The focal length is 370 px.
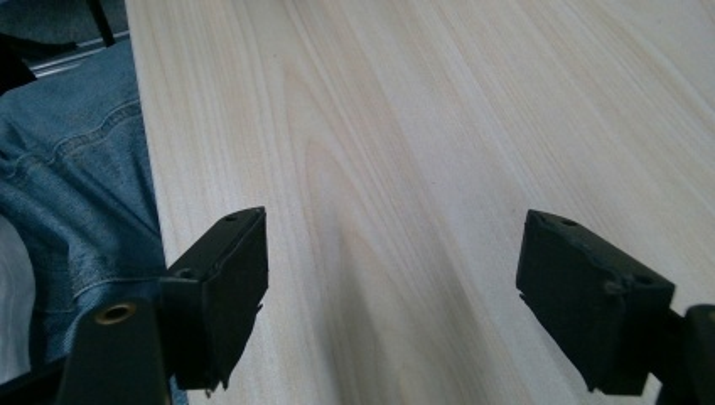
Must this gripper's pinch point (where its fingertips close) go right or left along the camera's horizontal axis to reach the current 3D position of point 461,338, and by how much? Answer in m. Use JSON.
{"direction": "right", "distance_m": 0.026}

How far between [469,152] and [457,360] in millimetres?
79

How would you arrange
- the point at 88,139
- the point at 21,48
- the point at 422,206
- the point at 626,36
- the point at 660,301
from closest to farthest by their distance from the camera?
the point at 660,301
the point at 422,206
the point at 626,36
the point at 88,139
the point at 21,48

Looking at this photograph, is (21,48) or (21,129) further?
(21,48)

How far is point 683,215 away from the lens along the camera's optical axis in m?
0.135

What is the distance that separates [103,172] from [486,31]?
260mm

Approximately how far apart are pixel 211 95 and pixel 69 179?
6.19 inches

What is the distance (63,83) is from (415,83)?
273 millimetres

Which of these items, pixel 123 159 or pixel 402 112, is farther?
pixel 123 159

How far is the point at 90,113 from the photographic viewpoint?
0.853 ft

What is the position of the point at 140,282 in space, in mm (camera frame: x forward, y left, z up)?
(225, 133, -50)

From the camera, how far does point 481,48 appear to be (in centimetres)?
17.0

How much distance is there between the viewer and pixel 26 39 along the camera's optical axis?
0.917 meters

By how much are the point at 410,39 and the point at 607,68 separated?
0.292ft

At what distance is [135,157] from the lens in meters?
0.261

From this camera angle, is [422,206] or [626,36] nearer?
[422,206]

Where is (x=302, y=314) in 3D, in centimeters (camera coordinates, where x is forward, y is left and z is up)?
(13.0, 1.9, -4.0)

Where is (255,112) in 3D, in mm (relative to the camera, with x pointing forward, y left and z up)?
(164, 45, 40)

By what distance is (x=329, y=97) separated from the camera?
165mm

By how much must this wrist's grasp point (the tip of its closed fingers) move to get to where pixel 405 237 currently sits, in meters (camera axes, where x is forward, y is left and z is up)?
(0.026, -0.009, -0.007)

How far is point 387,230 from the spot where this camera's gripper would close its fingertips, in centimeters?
2.8

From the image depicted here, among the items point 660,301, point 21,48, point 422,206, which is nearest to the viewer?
point 660,301

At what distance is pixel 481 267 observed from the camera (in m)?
0.132

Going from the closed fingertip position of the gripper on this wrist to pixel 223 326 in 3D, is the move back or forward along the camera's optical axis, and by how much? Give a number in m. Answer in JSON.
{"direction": "back", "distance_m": 0.043}

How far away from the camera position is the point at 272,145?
6.17 inches

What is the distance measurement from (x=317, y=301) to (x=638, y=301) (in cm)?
9.5

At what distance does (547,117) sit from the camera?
0.154 metres
